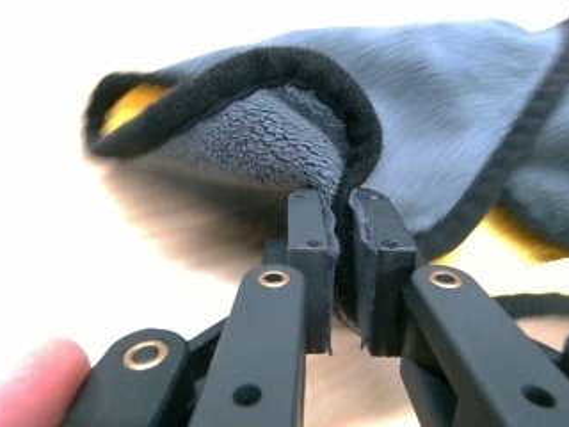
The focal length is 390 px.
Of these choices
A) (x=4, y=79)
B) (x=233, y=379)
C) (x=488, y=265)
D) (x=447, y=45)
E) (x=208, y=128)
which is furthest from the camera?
(x=4, y=79)

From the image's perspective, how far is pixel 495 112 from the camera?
135 mm

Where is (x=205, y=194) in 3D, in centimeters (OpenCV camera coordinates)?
(-3.1, -0.7, 15.3)

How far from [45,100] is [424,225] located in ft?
0.56

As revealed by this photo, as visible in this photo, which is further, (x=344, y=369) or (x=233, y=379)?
(x=344, y=369)

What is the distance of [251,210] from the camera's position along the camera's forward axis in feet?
0.49

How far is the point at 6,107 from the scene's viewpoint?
17.2 centimetres

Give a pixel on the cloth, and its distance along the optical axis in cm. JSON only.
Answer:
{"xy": [418, 116], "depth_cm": 14.0}

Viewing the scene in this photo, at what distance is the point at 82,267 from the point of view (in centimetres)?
13.6

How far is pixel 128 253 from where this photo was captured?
14.0cm

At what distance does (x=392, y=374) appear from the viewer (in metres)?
0.12

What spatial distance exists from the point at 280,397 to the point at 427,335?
3.1cm

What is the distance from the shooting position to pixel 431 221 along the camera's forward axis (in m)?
0.11

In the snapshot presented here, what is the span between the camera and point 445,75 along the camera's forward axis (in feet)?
0.48

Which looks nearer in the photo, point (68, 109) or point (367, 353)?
point (367, 353)

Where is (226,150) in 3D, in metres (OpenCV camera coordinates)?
(-0.017, -0.019, 0.115)

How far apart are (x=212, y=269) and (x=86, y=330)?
0.144 ft

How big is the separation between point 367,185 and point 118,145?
0.09 meters
